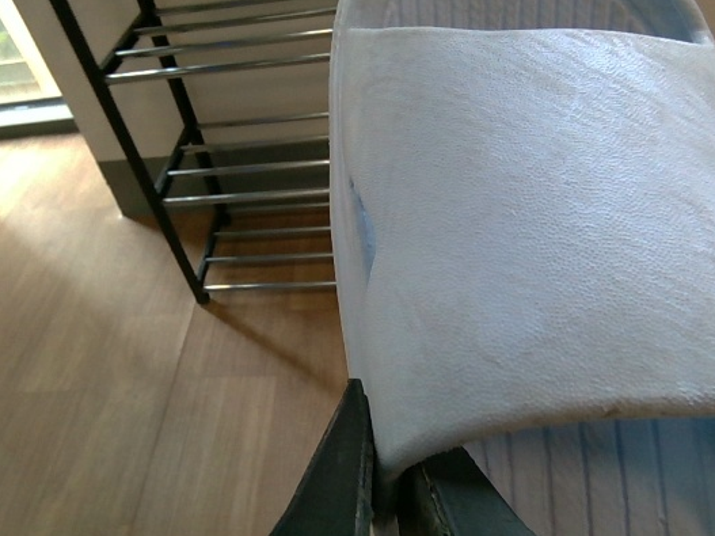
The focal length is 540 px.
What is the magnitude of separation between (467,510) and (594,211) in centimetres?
4.5

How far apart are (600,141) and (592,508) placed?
0.076 m

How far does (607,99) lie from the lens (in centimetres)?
9.2

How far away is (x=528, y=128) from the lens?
86mm

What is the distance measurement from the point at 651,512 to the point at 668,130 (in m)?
0.077

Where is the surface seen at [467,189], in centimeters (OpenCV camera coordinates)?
(1.6, -1.2, 8.1)

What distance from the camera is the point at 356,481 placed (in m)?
0.068

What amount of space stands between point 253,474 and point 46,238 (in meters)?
0.657

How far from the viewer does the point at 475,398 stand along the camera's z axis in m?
0.067

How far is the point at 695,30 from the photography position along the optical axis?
132 mm

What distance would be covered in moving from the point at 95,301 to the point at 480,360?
89.6 cm

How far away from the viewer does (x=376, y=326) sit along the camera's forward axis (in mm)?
81

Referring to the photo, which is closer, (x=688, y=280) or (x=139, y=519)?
(x=688, y=280)

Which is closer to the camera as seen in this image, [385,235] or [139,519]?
[385,235]

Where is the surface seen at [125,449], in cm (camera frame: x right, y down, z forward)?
(-29.2, 22.9, 66.2)

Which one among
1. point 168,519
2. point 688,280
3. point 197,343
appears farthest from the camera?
point 197,343

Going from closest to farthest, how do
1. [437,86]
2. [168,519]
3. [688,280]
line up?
[688,280] → [437,86] → [168,519]

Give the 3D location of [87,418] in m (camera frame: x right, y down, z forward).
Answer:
(-0.359, 0.200, 0.698)

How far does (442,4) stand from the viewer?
0.455ft

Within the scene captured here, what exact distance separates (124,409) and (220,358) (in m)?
0.141

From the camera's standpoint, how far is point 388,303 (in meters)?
0.080

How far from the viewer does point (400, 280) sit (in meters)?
0.079

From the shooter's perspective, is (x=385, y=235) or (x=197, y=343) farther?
(x=197, y=343)
